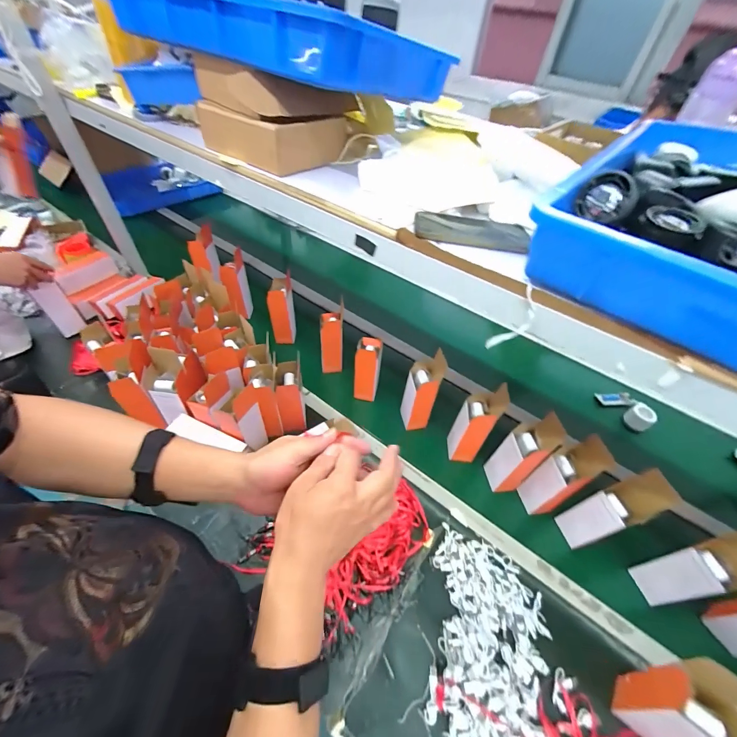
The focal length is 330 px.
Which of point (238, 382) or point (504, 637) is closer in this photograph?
point (504, 637)

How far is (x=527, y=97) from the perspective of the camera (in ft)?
6.20

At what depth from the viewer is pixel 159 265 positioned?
1.54 m

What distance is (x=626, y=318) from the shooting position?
334mm

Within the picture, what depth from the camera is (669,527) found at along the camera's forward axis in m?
0.73

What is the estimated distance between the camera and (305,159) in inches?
22.56

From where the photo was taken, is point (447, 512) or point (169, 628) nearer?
point (169, 628)

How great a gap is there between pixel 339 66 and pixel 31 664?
65.6 centimetres

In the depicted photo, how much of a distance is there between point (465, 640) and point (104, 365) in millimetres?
868

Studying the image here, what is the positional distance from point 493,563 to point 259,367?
2.066ft

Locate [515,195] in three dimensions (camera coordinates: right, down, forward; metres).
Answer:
(0.228, -0.268, 0.511)

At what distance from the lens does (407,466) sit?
787 mm

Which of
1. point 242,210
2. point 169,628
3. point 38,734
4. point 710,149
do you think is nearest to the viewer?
point 38,734

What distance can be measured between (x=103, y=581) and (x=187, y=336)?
58.4cm

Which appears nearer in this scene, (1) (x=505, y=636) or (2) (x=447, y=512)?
(1) (x=505, y=636)

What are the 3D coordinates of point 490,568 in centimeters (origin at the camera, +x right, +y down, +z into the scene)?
(24.2, 39.7, 65.5)

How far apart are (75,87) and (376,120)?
2.503 ft

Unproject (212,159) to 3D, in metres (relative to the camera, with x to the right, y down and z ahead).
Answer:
(-0.283, -0.378, 0.597)

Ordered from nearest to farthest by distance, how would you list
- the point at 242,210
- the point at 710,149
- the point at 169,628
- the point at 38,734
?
the point at 38,734 < the point at 169,628 < the point at 710,149 < the point at 242,210

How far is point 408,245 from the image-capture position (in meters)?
0.45

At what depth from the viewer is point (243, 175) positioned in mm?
576

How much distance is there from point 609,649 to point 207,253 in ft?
4.50

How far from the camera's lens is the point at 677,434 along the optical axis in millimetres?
907
